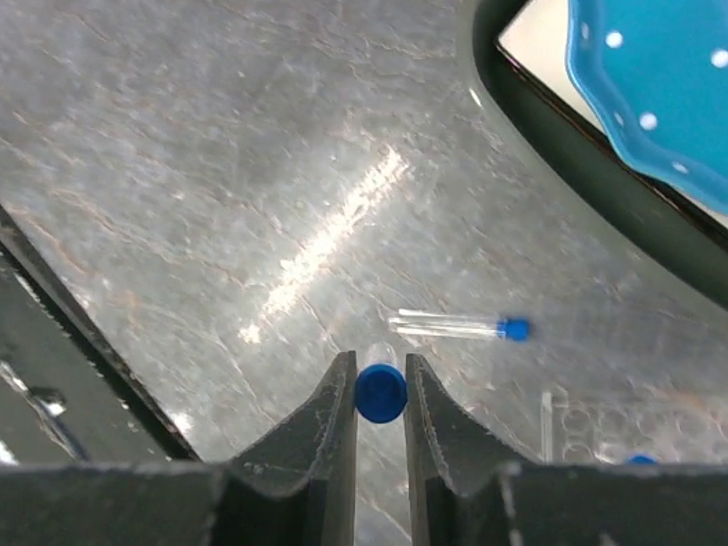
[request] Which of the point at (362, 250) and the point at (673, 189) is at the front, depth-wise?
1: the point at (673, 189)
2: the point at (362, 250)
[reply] 1: the point at (673, 189)
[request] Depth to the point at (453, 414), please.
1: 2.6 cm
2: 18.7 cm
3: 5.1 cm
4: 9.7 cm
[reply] 4: 9.7 cm
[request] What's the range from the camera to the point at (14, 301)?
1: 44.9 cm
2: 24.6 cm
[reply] 1: 44.9 cm
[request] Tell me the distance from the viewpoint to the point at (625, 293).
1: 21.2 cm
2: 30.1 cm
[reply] 2: 30.1 cm
